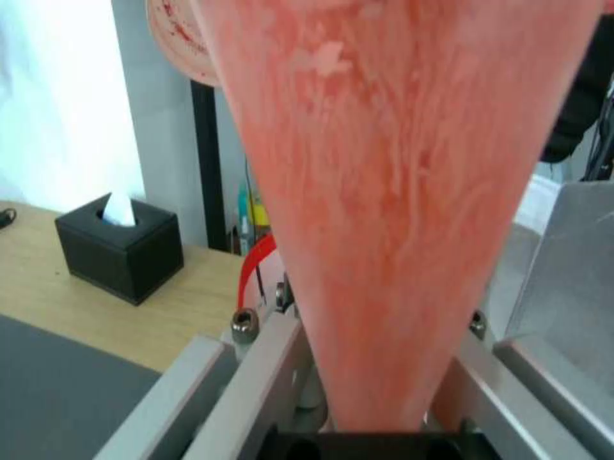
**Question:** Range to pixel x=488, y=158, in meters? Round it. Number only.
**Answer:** 0.05

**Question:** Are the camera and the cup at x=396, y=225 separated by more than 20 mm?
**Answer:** Yes.

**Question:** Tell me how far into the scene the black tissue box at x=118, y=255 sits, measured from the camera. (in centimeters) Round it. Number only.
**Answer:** 54

